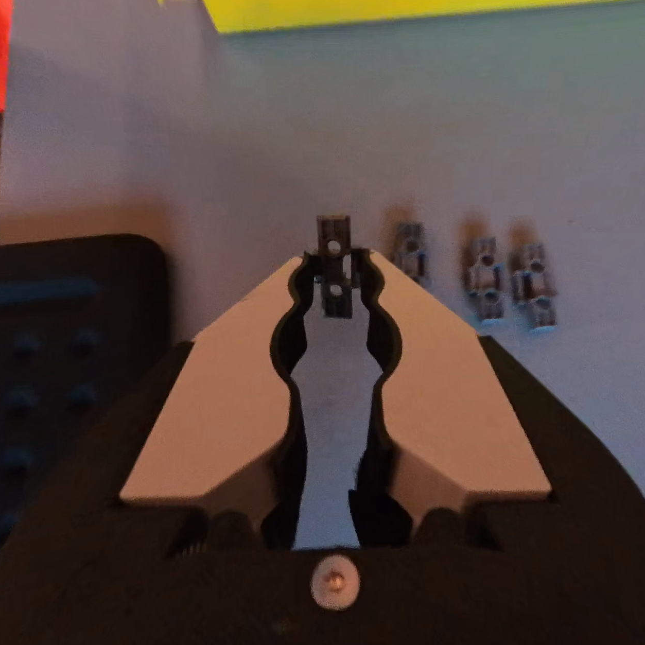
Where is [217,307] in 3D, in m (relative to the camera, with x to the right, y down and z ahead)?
(-0.046, -0.008, 0.187)

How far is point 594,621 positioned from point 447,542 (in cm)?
1.8

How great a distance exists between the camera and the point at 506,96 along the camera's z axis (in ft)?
0.63

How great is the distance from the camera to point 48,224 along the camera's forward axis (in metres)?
0.20

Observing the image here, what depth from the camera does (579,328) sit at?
17.5 cm

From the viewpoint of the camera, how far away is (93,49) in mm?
209

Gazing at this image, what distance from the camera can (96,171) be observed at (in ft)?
0.65

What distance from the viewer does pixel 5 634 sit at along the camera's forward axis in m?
0.05

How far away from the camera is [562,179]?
0.605ft

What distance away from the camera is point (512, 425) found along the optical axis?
74 millimetres

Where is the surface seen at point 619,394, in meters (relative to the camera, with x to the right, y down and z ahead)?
(0.126, 0.029, 0.171)

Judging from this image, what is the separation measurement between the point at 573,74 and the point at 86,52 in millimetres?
246

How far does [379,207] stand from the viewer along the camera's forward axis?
18.9 centimetres

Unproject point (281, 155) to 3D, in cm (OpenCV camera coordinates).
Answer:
(-1.9, -8.1, 19.5)
